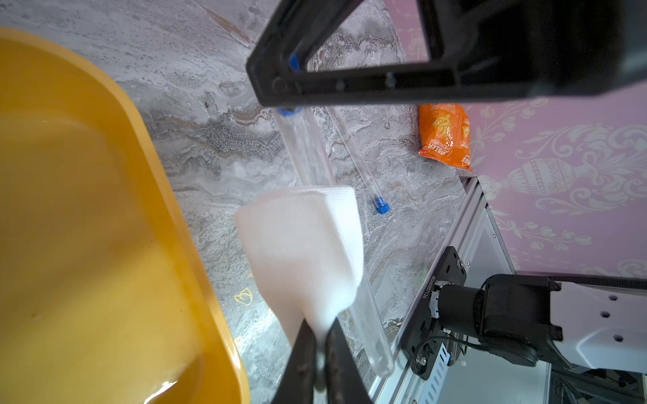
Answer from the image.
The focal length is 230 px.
Q: Relative to the test tube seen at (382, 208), does the gripper go away from or toward it when sliding slightly left in the camera's view?
A) away from
B) toward
A: A) away from
Q: Which half of the photo would a careless crop have to discard to lose the part of the yellow tray seen at (115, 331), right or left?
A) right
B) left
A: B) left
